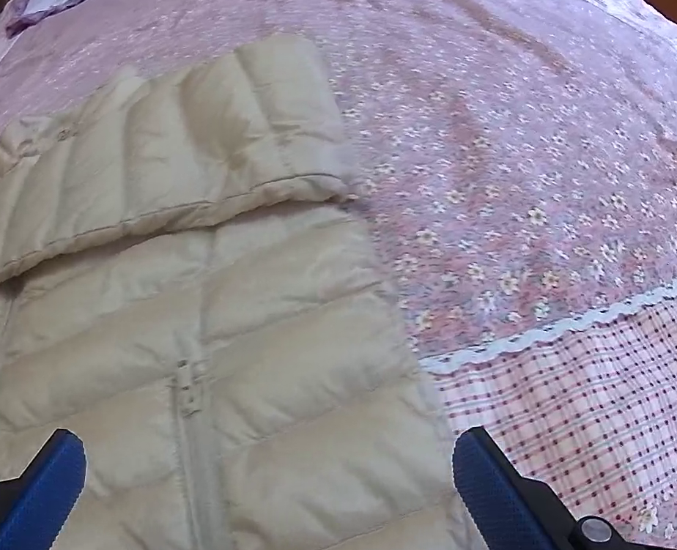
<question>Who's closer to the camera, the point at (x=652, y=249) or the point at (x=265, y=362)?</question>
<answer>The point at (x=265, y=362).</answer>
<question>More than 8.9 inches between the camera and the point at (x=77, y=409)? (Y/N)</question>
<answer>N.</answer>
<question>Pick the farther one: the point at (x=500, y=61) or the point at (x=360, y=395).</question>
<answer>The point at (x=500, y=61).</answer>
<question>which is nearer, the point at (x=417, y=83) or the point at (x=19, y=4)</question>
<answer>The point at (x=417, y=83).</answer>
